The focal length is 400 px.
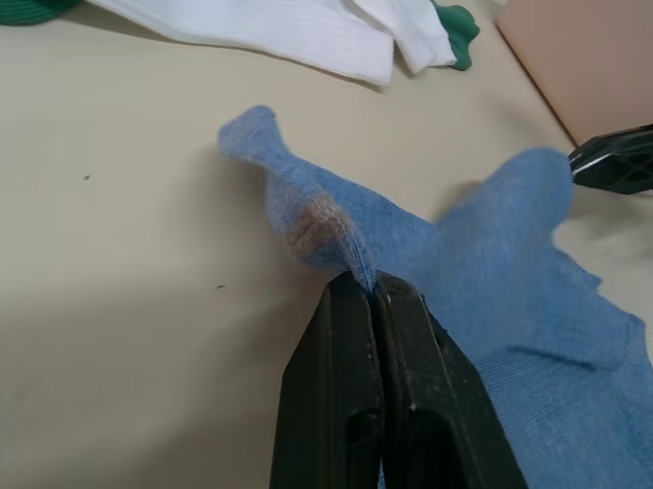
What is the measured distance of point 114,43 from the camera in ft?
0.449

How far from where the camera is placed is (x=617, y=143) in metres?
0.194

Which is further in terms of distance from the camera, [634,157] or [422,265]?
[634,157]

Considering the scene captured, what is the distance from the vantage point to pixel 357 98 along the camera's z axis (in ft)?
0.656

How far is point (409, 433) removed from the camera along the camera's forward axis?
5.7 cm

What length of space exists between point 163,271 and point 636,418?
0.188 metres

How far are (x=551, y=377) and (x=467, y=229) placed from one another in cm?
6.5

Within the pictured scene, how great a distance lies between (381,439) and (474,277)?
0.082 metres

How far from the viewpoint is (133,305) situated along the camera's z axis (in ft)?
0.322

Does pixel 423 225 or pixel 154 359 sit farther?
pixel 423 225

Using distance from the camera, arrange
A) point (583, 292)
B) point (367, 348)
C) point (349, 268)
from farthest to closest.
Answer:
point (583, 292)
point (349, 268)
point (367, 348)

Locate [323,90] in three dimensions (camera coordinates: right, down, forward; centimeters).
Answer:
(-0.1, -7.1, 18.8)

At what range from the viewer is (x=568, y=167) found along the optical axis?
18.2cm

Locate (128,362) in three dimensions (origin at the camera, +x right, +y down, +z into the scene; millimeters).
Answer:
(-45, 27, 91)

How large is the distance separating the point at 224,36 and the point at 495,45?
0.293m

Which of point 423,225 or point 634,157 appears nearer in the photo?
point 423,225

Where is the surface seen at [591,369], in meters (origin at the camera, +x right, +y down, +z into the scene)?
(0.107, 0.051, 0.162)

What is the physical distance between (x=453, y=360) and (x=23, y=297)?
9.1cm

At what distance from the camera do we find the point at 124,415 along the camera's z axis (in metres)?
0.086

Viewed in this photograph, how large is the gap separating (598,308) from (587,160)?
7.5 cm

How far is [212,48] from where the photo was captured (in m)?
0.161

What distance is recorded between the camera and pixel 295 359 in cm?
6.8

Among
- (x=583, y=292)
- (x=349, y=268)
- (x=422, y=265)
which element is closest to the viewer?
(x=349, y=268)
